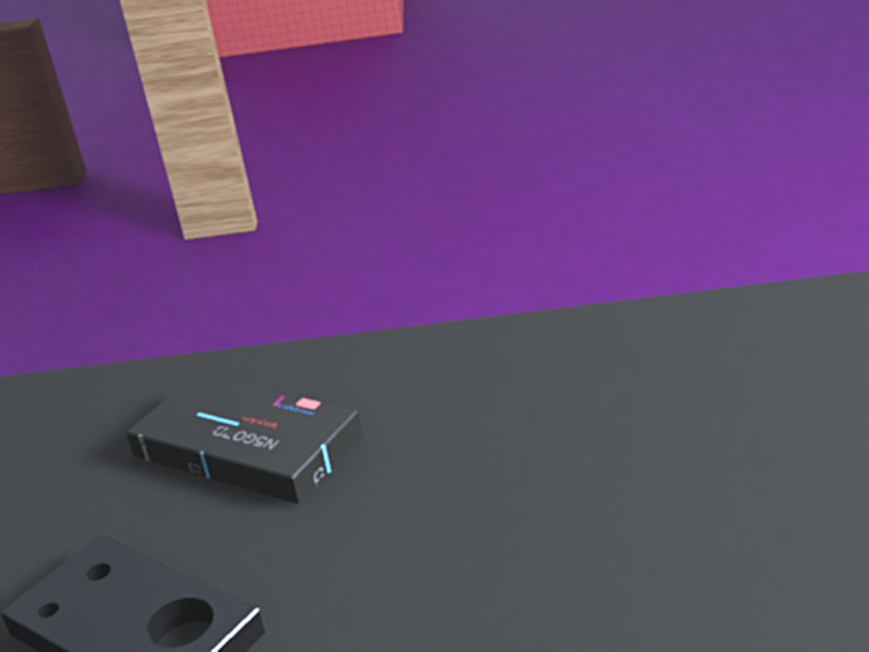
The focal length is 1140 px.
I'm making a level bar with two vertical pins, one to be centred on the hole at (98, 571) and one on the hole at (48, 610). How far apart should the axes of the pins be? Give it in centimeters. 2.4 cm
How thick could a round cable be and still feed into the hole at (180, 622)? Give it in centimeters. 2.5 cm
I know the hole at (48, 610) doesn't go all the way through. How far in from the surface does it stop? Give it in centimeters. 0.5 cm
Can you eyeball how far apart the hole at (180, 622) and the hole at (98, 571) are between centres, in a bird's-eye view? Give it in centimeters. 5.1 cm
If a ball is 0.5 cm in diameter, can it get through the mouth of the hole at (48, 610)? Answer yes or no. yes
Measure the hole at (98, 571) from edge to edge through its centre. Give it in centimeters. 1.0 cm
